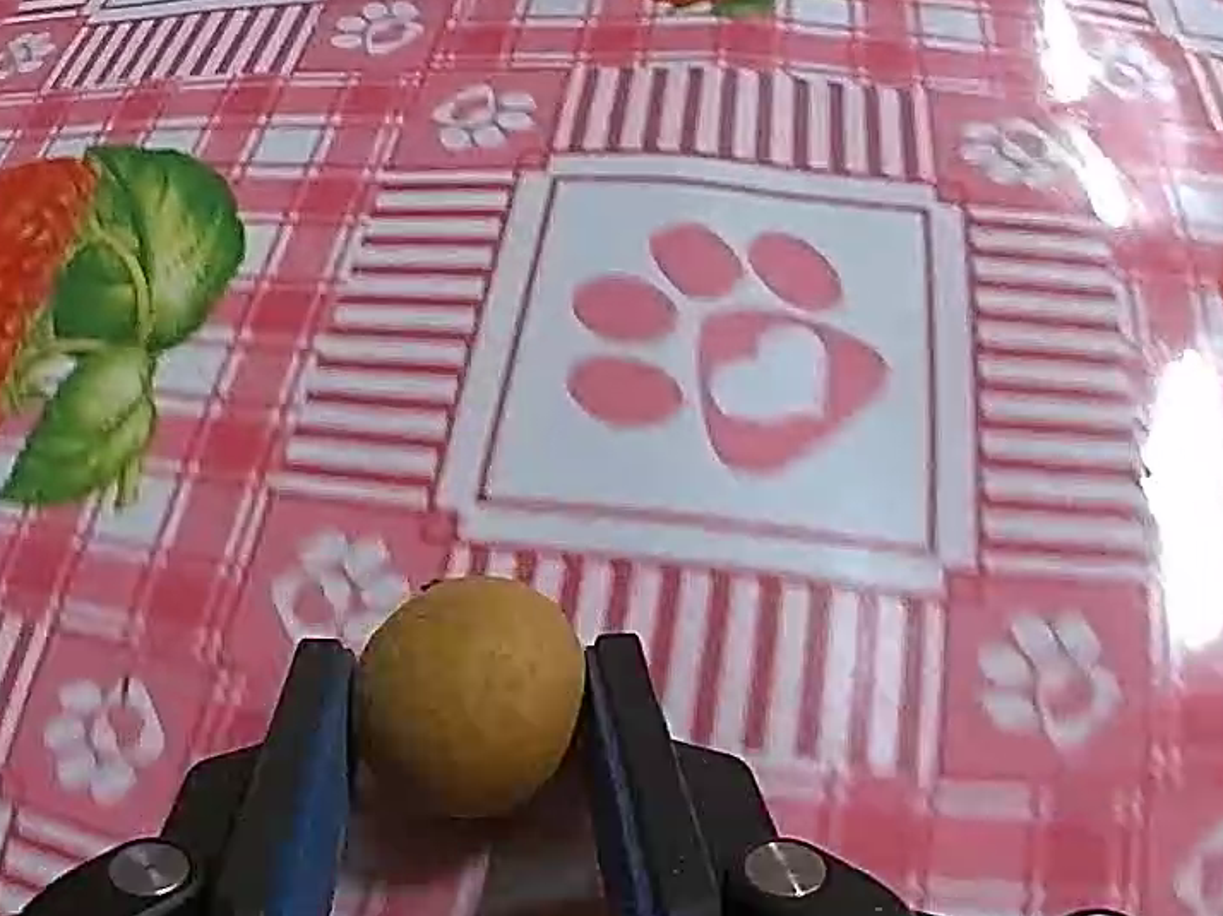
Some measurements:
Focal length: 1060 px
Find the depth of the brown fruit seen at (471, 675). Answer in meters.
0.102 m
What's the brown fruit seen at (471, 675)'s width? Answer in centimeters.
2.3 cm
